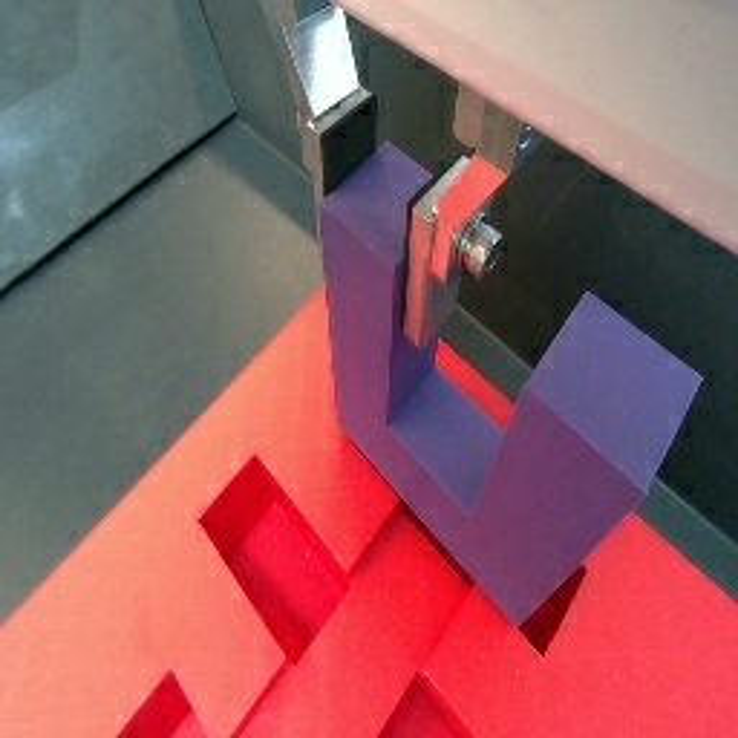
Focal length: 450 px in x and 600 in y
Prompt: How far off is the spot at <459, 586> from whoever took this picture? Report lengths in m. Just the number.
Response: 0.191

Prompt: How far does the spot at <549, 263> lie from the point of view of this shot? Report lengths in m. Just the number.
Response: 0.253

Prompt: How far away from the viewer does the spot at <485, 520> sit? Report lengths in m. Just the number.
Response: 0.154

Prompt: From the camera's point of view, is the spot at <292, 191> more than 0.22 meters away?
Response: Yes.

Prompt: If I drew a straight line from the spot at <292, 191> to the spot at <549, 263>, how long would it be? Report lengths in m. Just the number.
Response: 0.210

Prompt: From where this photo was taken, how far away is the spot at <445, 119>? Report lengths in m. Just the number.
Response: 0.257

Prompt: camera to the spot at <442, 655> distance pls
Report lengths in m. Just the number.
Response: 0.172

